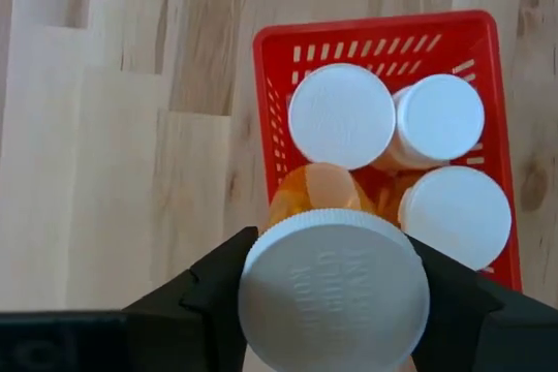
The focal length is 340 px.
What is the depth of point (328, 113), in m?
0.138
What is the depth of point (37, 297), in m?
0.201
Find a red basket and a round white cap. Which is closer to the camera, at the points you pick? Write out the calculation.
Red basket: pixel (411, 47), depth ~ 17.0 cm
Round white cap: pixel (455, 212), depth ~ 13.9 cm
Compare the depths: 13.9 < 17.0
Answer: round white cap
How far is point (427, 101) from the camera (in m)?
0.138
